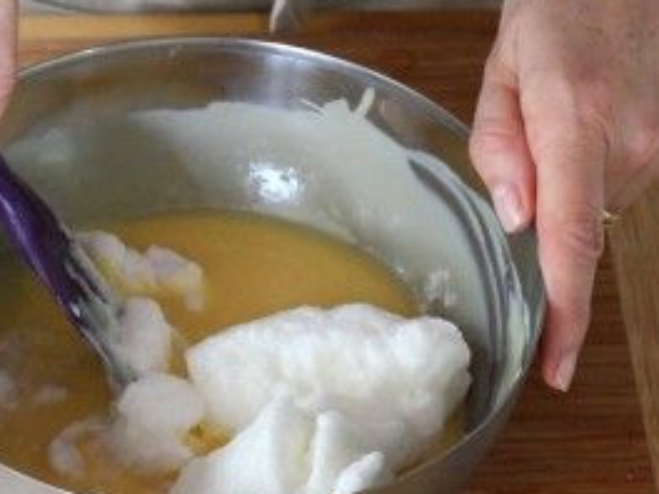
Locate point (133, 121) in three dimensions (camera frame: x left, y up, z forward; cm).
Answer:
(9, 6, 112)

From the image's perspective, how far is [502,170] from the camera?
0.99 metres

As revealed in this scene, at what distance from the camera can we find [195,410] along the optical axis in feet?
3.29

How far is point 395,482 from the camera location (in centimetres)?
90

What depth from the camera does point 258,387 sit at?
1001 millimetres

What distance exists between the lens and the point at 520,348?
1.04 m

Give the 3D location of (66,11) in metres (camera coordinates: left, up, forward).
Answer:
(0.14, 0.13, 1.29)

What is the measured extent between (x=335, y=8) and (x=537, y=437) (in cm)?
35

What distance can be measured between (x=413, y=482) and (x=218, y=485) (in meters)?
0.09

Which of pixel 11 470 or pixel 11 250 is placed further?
pixel 11 250

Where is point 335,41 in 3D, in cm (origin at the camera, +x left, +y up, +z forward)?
(0, 11, 122)

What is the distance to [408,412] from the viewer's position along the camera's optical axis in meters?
1.00

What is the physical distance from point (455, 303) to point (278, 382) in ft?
0.44

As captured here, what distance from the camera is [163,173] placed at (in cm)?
115

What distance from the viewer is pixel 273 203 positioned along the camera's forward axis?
1.15 m

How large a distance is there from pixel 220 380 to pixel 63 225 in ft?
0.40

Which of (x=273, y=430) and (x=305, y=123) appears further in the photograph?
(x=305, y=123)

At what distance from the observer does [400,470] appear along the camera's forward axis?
998 millimetres

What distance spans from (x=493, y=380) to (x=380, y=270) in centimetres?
9

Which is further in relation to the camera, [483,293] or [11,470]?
[483,293]

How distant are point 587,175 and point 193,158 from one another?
24cm
